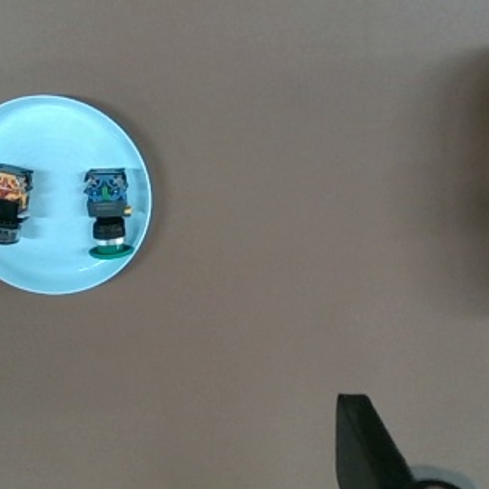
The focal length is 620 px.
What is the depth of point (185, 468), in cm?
63.4
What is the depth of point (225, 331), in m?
0.600
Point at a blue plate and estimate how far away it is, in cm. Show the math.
Pixel: (53, 135)
Endpoints: (49, 96), (49, 294)
Apparent span = 294 - 96 = 198 px
Physical span ≈ 18.2 cm
Depth = focal length * physical span / apparent span = 620 * 18.2 / 198 = 57.0 cm
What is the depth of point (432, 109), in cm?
55.0
